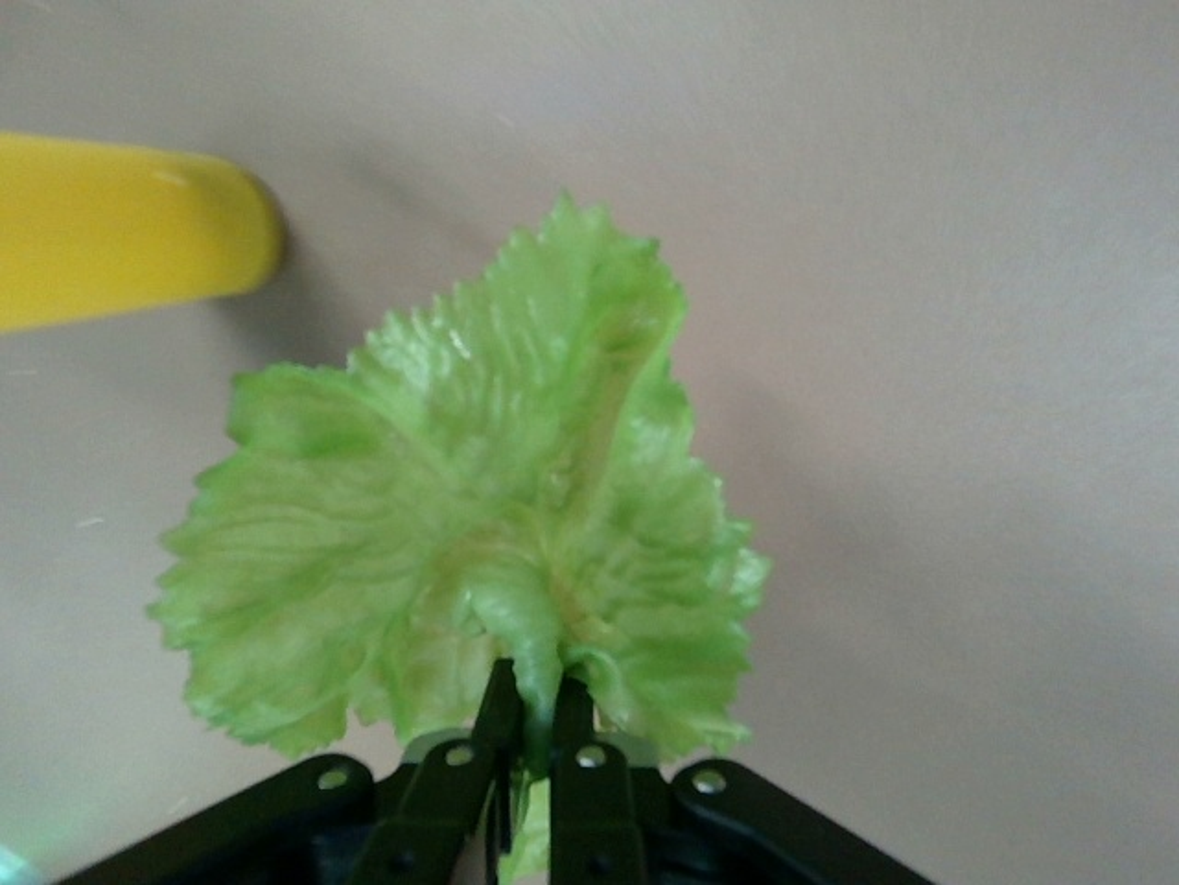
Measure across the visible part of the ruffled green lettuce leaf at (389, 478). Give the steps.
Physical size ≈ 10.4 cm
Edge pixels: (200, 478), (720, 480)
Size in the image = √((720 - 200)² + (480 - 478)²) = 520 px
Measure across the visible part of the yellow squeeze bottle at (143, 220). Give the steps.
Physical size ≈ 4.6 cm
Edge pixels: (143, 148), (143, 308)
Size in the image = 308 - 148 = 160 px
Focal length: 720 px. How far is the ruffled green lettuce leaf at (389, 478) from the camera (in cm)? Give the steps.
Distance = focal length · physical size / size in the image = 720 · 10.4 / 520 = 14.4 cm
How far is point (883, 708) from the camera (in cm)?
25.3
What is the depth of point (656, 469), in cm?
14.6
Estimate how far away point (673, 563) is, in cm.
14.5
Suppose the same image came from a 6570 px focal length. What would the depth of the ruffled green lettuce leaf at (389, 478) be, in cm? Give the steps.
Distance = focal length · physical size / size in the image = 6570 · 10.4 / 520 = 131.4 cm
